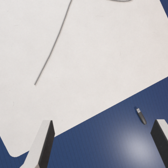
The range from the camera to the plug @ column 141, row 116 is 394 millimeters.
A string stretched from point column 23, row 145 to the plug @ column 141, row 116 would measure 325 millimeters.
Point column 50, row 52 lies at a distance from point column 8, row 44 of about 106 millimeters.
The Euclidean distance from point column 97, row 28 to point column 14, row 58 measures 239 millimeters.
